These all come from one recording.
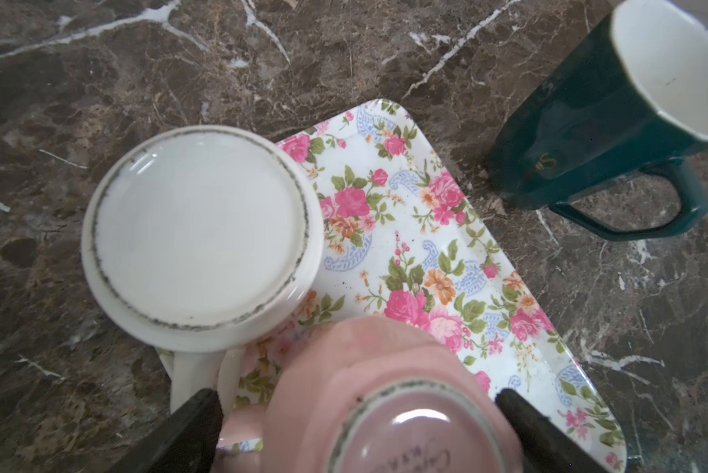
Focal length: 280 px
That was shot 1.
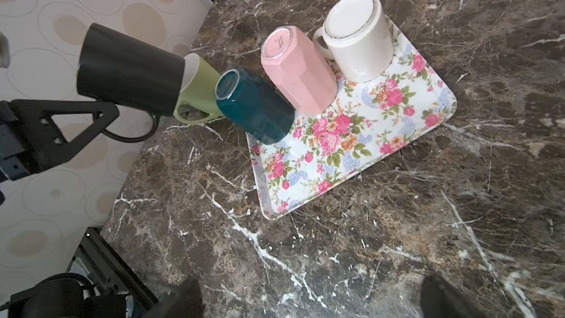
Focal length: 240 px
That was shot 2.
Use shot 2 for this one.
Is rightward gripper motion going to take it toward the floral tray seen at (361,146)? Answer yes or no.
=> yes
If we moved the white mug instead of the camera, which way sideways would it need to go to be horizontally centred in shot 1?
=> right
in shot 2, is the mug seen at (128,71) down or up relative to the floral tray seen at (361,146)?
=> up
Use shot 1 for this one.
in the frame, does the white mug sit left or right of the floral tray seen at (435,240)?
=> left
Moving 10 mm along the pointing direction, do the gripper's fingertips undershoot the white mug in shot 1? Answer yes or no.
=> yes
